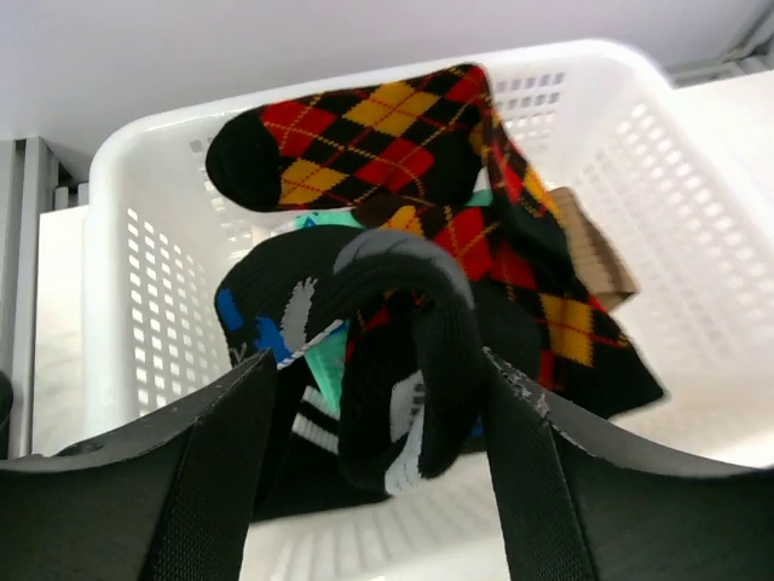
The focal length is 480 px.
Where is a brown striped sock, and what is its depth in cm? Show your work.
Location: (591, 248)
Edge pixels: (550, 190), (622, 303)
Size in pixels = √((622 − 550)² + (303 − 190)²) = 134 px
Physical size ≈ 8.0 cm
Depth = focal length × physical size / size in pixels = 480 × 8.0 / 134 = 28.7 cm
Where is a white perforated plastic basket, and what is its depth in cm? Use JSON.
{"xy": [156, 145], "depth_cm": 26.7}
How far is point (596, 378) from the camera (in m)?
0.227
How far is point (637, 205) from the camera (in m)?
0.314
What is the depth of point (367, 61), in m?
0.417
